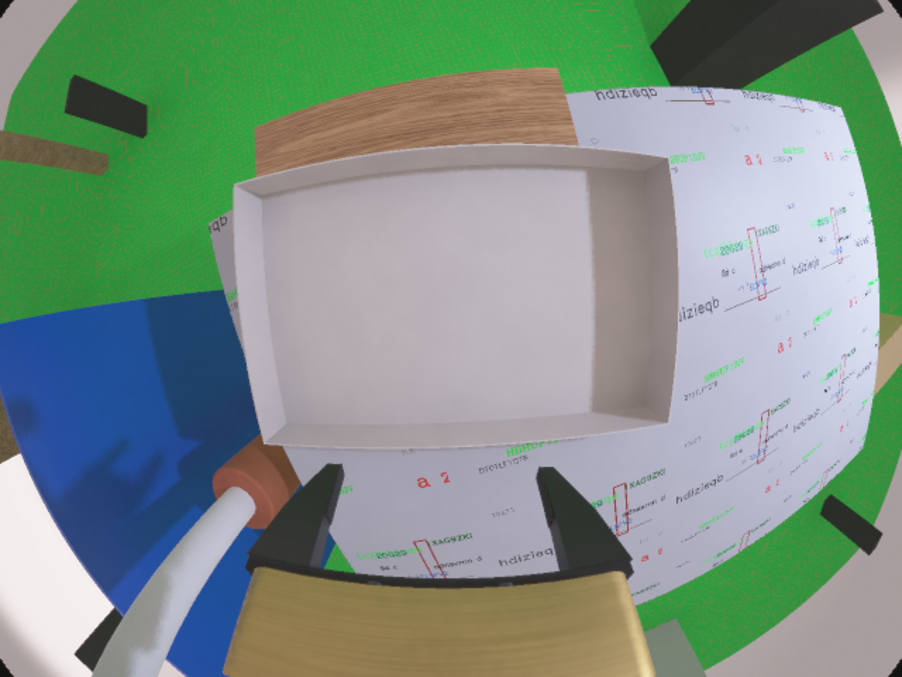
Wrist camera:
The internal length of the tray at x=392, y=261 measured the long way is 36 cm.
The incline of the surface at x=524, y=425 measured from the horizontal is 89°.
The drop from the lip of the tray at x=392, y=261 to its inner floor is 5 cm.
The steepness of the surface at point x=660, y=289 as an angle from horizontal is 90°.
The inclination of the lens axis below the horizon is 80°.
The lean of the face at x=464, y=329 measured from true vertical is 90°.
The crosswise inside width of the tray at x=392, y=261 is 23 cm.
